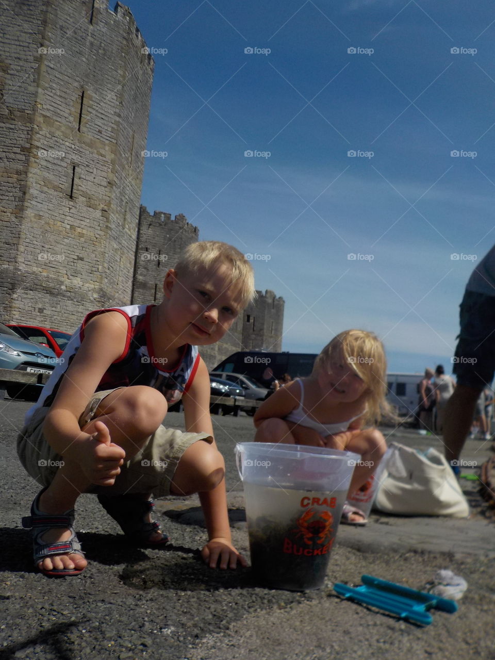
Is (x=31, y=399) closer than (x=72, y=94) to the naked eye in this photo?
Yes

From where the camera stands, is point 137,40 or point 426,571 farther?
point 137,40

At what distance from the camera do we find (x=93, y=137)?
16078mm

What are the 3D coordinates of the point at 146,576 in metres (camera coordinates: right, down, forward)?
(-0.26, 0.64, 1.49)

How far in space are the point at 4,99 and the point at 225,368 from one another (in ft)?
29.6

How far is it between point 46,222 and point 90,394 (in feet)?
49.5

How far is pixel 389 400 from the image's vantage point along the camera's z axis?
61.7 inches

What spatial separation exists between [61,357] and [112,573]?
0.64m

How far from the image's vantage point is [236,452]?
61.4 inches

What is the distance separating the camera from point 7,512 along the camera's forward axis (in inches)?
81.5

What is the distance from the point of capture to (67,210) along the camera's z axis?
15.8m

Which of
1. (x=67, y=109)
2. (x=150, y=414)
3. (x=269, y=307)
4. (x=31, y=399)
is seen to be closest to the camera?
(x=150, y=414)

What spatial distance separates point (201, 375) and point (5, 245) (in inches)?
571

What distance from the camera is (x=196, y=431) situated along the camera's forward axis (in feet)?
6.03

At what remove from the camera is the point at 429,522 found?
1.26m

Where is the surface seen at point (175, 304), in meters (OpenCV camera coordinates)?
(-0.21, -0.07, 1.68)

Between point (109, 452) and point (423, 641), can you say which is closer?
point (423, 641)

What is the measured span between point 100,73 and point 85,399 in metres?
16.6

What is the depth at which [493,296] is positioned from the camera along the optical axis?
31.8 inches

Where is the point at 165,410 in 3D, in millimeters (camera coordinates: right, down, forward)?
(-217, 214, 1531)

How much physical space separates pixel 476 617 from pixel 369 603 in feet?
0.92

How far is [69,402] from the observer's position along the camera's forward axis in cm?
148

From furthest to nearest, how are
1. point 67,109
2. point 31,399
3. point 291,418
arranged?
point 67,109
point 31,399
point 291,418
